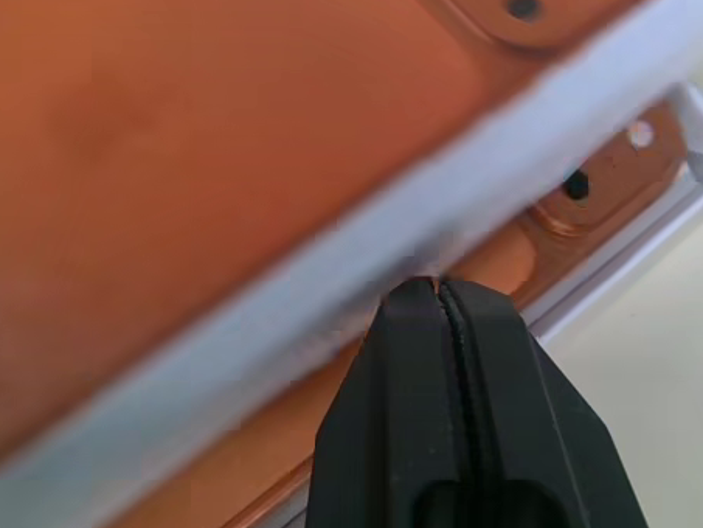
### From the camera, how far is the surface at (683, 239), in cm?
About 14.8 cm.

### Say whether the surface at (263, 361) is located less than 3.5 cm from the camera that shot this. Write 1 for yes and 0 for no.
0

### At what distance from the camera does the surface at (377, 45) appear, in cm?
About 9.5 cm.

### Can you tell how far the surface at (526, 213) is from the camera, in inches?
About 4.8 in.

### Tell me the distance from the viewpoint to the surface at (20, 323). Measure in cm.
About 8.3 cm.

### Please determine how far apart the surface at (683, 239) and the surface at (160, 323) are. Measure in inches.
About 5.0 in.

